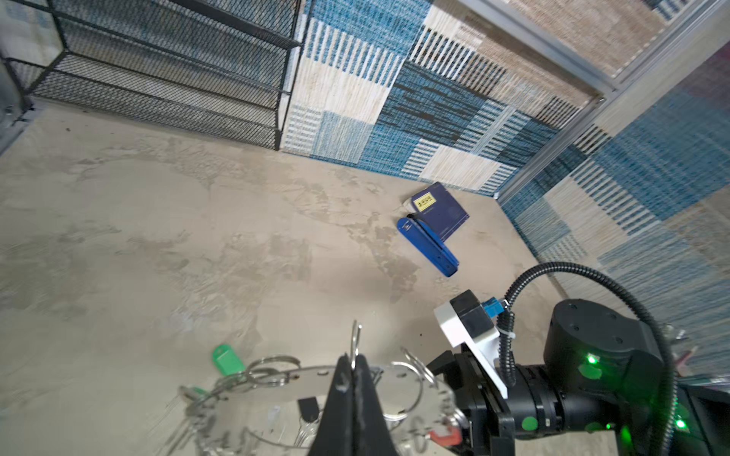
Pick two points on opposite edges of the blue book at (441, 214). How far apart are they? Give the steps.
Real size ≈ 12.9 cm
Edge pixels: (421, 191), (455, 230)
Apparent size = √((455 − 421)² + (230 − 191)²) = 52 px
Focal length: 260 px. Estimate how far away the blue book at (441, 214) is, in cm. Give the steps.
Distance from the camera = focal length × real size / apparent size = 260 × 12.9 / 52 = 64.5 cm
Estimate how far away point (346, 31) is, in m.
0.468
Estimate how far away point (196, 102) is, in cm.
48.5
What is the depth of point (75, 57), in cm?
39.6
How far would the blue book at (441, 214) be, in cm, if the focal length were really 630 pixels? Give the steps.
Distance from the camera = focal length × real size / apparent size = 630 × 12.9 / 52 = 156.3 cm
